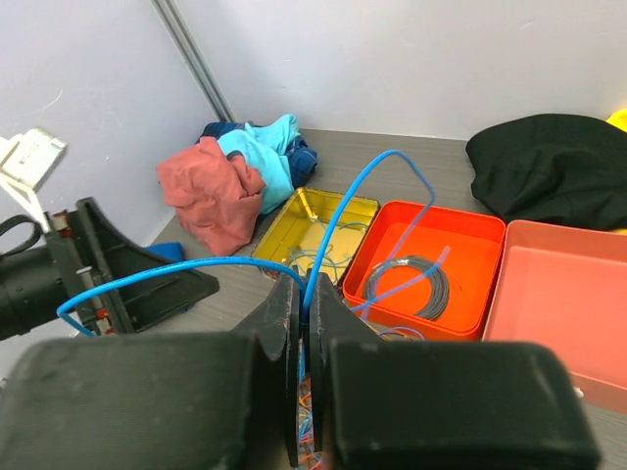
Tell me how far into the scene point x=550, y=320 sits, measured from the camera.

~47.7 centimetres

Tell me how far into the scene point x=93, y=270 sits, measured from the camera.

~26.0 centimetres

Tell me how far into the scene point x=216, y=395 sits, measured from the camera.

~3.5 centimetres

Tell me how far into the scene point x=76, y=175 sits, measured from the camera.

~72.3 centimetres

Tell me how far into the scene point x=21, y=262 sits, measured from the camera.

~26.2 centimetres

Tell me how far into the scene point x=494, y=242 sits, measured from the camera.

~56.9 centimetres

